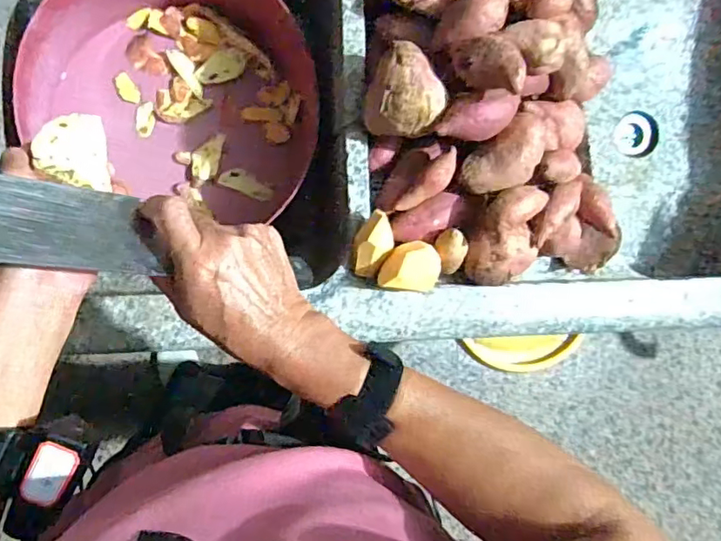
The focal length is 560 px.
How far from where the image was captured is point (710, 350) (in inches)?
61.85

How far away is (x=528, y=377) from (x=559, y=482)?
1.202 metres

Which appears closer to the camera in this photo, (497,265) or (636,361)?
(497,265)

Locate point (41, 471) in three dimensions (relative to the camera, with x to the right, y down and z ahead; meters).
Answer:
(-0.182, 0.115, 0.293)

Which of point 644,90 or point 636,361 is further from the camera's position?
point 636,361

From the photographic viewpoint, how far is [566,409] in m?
1.506

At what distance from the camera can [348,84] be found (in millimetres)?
612

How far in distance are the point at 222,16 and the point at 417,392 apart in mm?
589

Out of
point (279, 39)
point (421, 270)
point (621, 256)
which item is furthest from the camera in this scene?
point (621, 256)

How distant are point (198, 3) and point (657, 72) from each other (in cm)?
68.1

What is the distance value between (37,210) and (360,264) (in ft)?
1.117

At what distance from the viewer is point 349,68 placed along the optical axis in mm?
607

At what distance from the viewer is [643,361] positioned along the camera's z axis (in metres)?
1.540

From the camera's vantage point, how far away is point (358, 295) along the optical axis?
1.988 feet

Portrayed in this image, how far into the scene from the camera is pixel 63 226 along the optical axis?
31.0 cm

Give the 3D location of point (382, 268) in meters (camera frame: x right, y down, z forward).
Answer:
(0.020, -0.001, 0.579)

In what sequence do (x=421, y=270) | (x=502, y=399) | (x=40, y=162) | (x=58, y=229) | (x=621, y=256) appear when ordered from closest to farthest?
(x=58, y=229)
(x=40, y=162)
(x=421, y=270)
(x=621, y=256)
(x=502, y=399)

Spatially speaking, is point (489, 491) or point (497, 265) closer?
point (489, 491)

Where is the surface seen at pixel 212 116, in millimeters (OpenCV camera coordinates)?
(-203, -210, 748)

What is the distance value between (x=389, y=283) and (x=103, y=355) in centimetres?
30.2

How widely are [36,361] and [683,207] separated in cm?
93.6

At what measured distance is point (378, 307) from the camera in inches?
24.13

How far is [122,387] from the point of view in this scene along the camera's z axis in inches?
21.60
